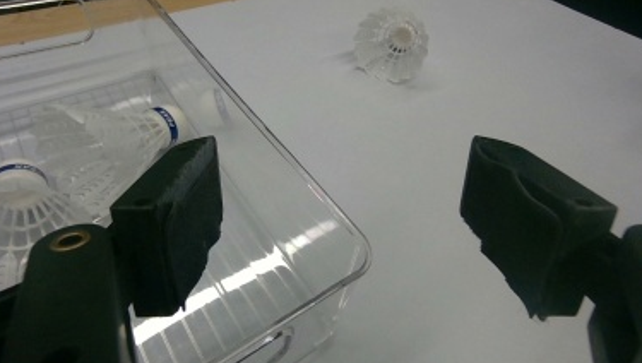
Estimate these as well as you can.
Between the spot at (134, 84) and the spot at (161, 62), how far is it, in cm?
3.3 cm
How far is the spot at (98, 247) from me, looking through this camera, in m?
0.067 m
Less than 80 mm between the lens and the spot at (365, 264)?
No
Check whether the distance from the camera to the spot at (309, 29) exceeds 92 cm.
No
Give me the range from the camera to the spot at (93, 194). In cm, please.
20.3 cm
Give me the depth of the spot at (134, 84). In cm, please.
29.2 cm
